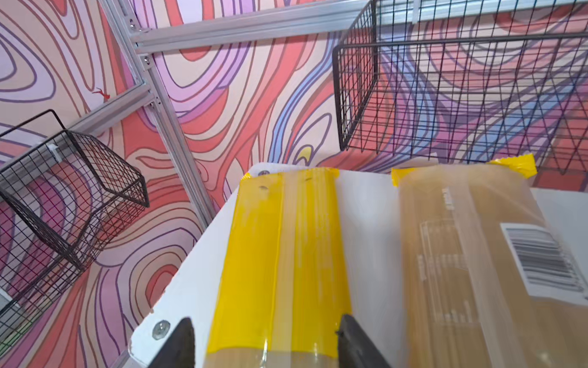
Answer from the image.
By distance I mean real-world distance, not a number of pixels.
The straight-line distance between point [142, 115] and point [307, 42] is 36.6 cm.
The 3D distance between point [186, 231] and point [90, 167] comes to 30.8 cm.
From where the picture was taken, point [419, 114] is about 41.4 cm away.
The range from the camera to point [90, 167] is 44.9 cm.
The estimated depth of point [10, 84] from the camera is 35.5 cm.
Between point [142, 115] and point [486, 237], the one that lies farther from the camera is point [142, 115].
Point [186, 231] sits 71.5 cm from the camera.
